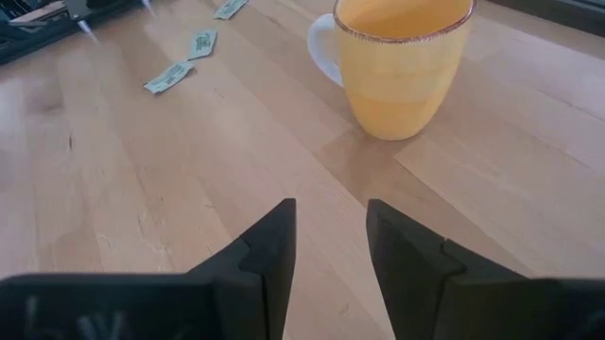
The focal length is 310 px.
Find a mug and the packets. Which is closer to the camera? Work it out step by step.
Mug: pixel (406, 57), depth ≈ 18.0 cm
Packets: pixel (170, 76), depth ≈ 37.6 cm
Depths: 18.0 < 37.6
Closer to the camera: mug
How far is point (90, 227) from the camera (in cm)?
25.9
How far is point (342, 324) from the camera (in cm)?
18.4
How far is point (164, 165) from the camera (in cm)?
28.9
